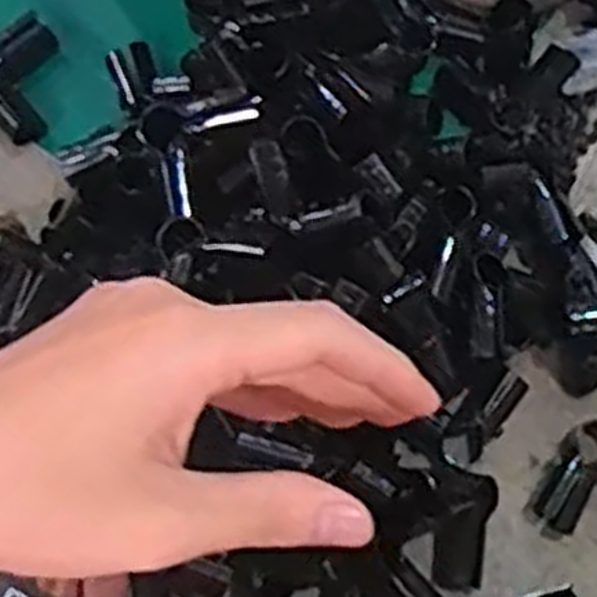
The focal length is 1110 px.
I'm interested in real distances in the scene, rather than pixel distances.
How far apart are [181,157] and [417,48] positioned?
0.21 meters

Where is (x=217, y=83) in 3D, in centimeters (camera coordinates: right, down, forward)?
(-5.7, -15.0, 77.0)

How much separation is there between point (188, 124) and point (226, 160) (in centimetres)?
3.5

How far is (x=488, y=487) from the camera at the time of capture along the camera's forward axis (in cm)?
79.0

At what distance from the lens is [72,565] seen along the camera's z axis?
0.30 metres

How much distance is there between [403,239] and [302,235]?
0.231 ft

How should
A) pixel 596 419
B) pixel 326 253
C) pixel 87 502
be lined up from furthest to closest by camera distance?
1. pixel 596 419
2. pixel 326 253
3. pixel 87 502

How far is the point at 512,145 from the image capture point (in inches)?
33.61

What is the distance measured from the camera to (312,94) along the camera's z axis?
2.430 ft

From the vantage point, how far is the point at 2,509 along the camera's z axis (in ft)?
0.96

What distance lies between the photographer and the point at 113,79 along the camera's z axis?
2.855ft

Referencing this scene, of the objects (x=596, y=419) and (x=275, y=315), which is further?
(x=596, y=419)

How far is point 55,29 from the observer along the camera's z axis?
86.6 centimetres

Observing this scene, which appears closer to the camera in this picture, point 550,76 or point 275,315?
point 275,315

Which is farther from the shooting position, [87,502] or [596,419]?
[596,419]

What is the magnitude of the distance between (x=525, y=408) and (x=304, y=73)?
297mm

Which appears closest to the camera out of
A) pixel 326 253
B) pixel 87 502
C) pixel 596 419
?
pixel 87 502

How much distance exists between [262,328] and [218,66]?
0.49 metres

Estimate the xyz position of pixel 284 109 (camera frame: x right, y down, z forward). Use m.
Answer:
(-0.009, -0.128, 0.746)

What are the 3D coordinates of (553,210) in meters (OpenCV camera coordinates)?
(0.187, -0.065, 0.811)

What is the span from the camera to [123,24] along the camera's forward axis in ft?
2.88

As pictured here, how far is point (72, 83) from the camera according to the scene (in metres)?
0.87

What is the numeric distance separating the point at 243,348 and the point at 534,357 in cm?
55.1
